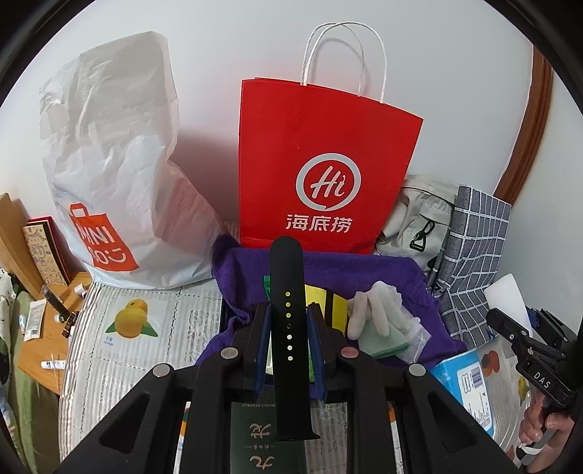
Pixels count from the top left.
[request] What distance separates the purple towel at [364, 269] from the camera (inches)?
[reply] Maybe 14.5 inches.
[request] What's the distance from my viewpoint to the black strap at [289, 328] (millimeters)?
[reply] Approximately 118 millimeters.
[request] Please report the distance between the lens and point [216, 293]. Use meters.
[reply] About 0.317 meters.
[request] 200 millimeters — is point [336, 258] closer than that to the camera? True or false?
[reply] false
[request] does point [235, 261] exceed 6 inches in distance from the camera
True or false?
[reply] true
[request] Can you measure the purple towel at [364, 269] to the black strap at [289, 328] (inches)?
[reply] Estimated: 11.1 inches.
